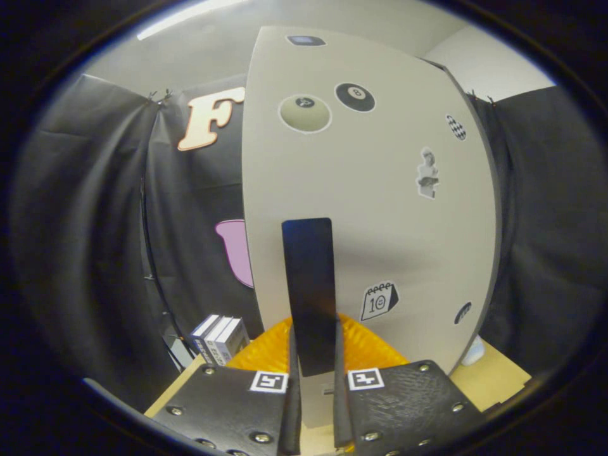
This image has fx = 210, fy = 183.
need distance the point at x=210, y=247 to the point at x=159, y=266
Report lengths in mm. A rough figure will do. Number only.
293
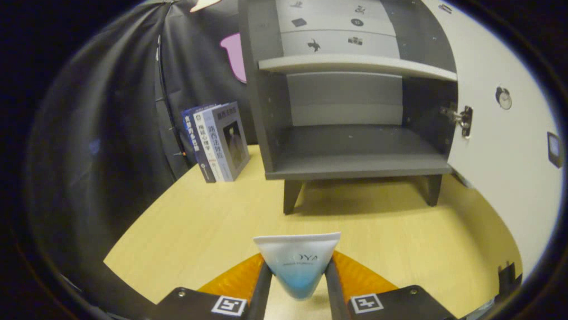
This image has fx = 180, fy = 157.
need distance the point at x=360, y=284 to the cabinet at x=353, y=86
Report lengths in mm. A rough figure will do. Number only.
538
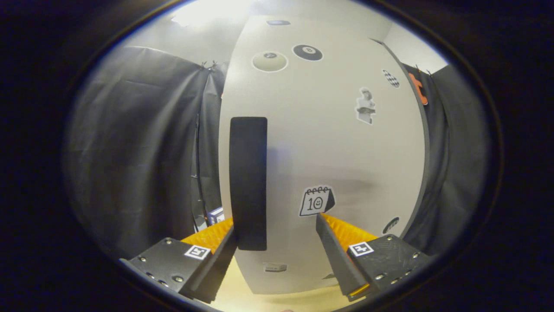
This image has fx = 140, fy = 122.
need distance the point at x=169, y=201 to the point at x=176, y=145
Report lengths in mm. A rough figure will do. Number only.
396
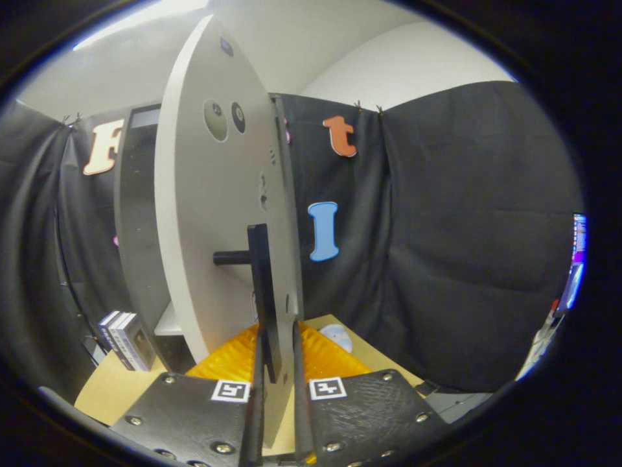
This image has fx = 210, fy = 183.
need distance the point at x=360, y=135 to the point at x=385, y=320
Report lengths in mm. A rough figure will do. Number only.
1225
